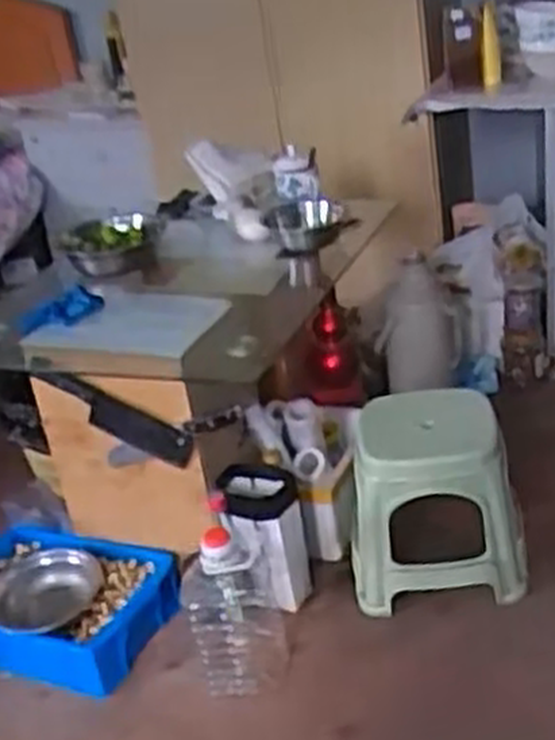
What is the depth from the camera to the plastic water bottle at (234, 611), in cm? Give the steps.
Edge pixels: (212, 527), (258, 692)
Actual size parallel to the image plane: about 27.8 cm
Size in the image = sqrt((258 - 212)^2 + (692 - 527)^2) = 171 px
Focal length: about 990 px
Depth = focal length * actual size / size in the image = 990 * 27.8 / 171 = 160.9 cm
